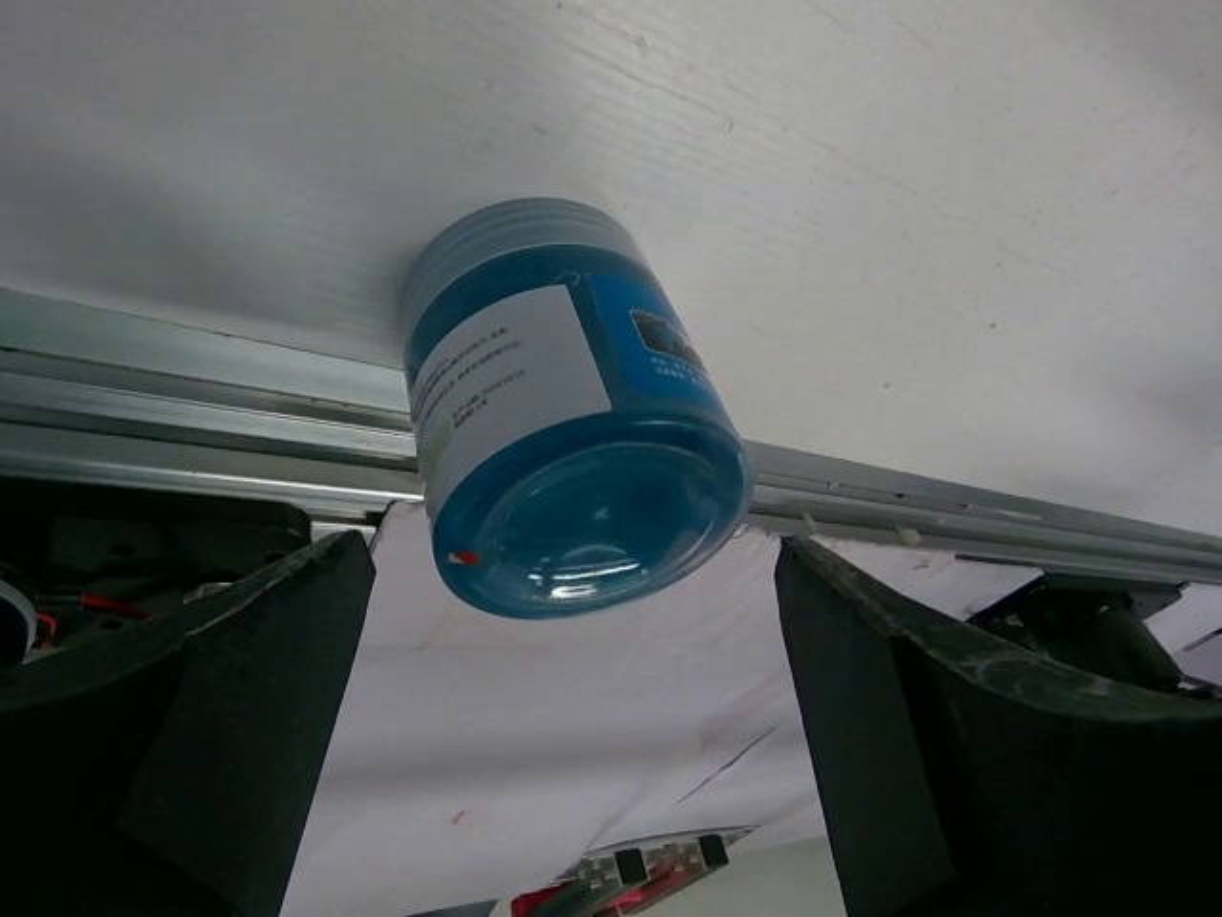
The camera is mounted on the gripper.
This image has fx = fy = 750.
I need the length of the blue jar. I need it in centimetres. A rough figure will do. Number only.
9
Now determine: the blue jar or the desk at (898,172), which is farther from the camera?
desk
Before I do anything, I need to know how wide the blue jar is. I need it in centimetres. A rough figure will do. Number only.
6
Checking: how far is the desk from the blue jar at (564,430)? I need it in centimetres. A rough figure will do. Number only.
12
